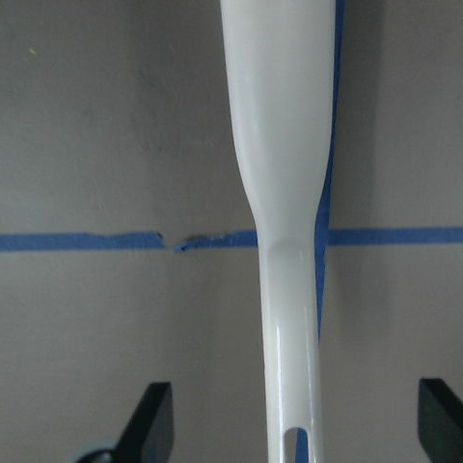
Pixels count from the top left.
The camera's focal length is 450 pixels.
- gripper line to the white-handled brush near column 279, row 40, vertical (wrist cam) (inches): 4.9 up
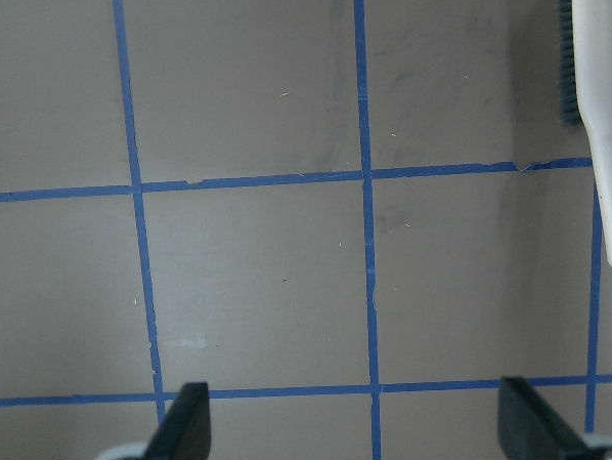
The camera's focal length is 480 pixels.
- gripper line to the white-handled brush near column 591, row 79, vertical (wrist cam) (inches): 6.1 up
